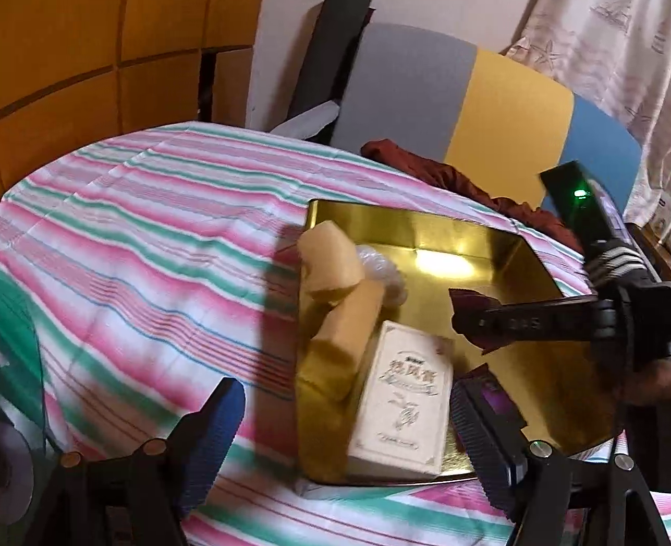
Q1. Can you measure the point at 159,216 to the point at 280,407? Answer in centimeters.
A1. 28.6 centimeters.

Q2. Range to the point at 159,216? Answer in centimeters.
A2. 35.4 centimeters.

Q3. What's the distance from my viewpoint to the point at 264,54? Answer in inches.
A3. 45.1 inches.

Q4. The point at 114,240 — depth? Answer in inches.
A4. 12.0 inches.

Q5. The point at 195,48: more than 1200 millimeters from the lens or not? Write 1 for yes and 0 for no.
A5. 0

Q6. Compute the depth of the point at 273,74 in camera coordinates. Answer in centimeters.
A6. 120.5 centimeters.

